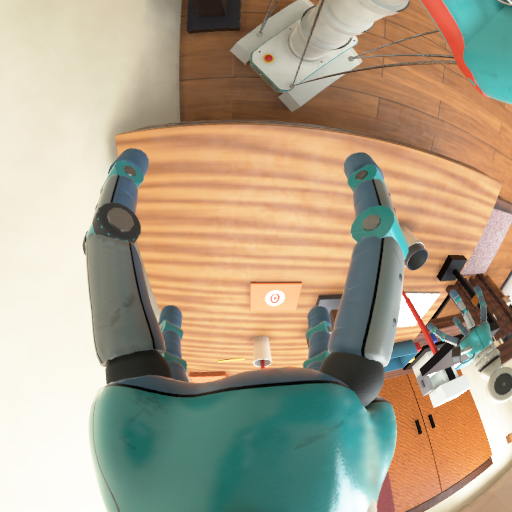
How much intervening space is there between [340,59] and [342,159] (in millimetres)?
789

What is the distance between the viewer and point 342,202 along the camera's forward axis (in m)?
0.557

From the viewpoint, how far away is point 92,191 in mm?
438

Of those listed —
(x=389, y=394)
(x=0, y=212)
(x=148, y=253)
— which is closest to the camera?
(x=0, y=212)

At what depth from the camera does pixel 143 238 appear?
23.65 inches

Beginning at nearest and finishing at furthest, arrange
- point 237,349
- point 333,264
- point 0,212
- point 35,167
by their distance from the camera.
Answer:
point 0,212 < point 35,167 < point 333,264 < point 237,349

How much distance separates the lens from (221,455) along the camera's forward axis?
0.023m

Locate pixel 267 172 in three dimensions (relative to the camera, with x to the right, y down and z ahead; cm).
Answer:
(2.6, -19.0, 50.9)

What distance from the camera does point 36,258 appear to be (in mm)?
274

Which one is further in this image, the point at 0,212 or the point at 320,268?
the point at 320,268

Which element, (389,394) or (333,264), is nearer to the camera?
(333,264)

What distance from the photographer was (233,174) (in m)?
0.509

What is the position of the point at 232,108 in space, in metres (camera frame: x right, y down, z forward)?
(-0.122, -0.768, 1.045)

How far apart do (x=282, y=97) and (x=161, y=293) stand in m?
1.011

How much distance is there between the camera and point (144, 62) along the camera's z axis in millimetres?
540

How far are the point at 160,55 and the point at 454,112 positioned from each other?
5.788 ft

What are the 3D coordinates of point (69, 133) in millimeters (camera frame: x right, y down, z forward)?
(-375, -247, 317)

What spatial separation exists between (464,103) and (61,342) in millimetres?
2266

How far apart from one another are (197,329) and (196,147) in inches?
25.99

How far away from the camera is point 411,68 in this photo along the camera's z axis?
0.835 meters

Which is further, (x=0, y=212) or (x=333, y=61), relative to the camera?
(x=333, y=61)

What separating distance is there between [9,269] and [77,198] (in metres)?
0.226

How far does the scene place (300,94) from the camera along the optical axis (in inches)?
35.50
